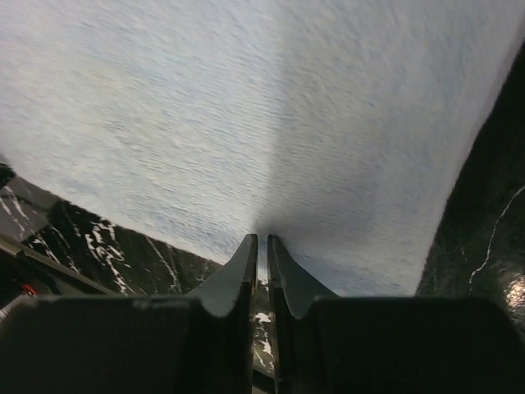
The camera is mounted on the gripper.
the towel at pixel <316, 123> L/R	Right
